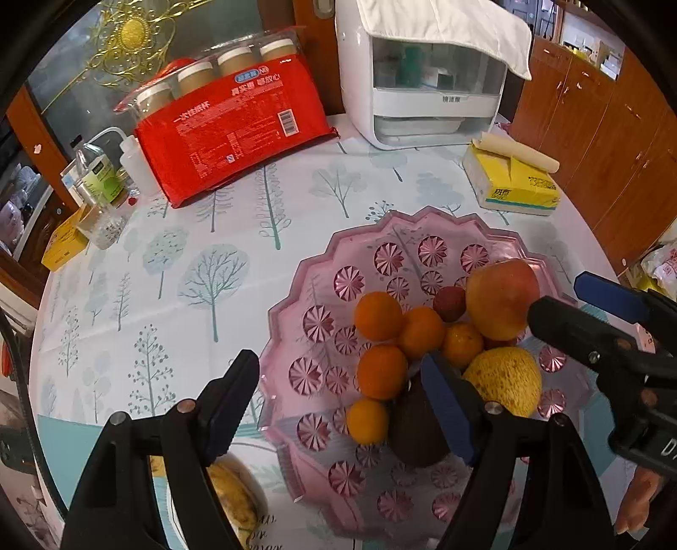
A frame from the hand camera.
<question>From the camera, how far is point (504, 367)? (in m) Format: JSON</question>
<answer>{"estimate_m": 0.144}</answer>
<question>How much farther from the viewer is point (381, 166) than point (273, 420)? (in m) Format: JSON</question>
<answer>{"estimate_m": 0.206}</answer>
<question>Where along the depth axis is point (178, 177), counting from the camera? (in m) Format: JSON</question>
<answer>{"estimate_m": 0.305}</answer>
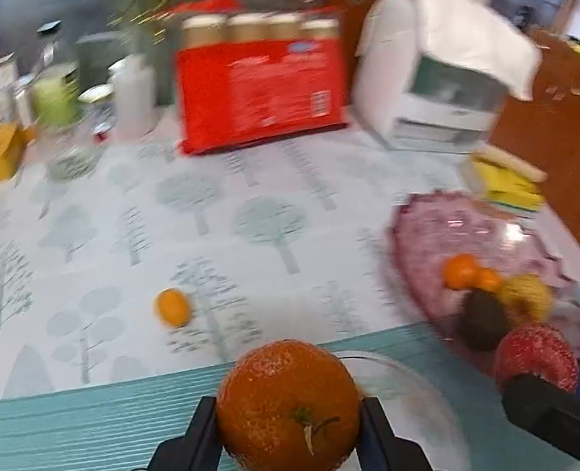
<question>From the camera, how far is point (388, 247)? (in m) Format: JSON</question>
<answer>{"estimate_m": 0.468}</answer>
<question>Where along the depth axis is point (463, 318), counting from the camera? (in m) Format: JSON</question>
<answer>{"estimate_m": 0.366}</answer>
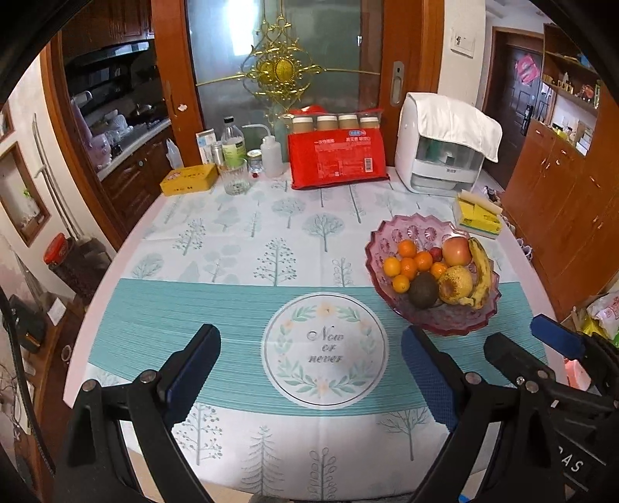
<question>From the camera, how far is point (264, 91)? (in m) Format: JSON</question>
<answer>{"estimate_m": 0.608}</answer>
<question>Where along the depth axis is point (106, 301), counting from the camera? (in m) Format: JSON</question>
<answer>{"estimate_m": 0.411}</answer>
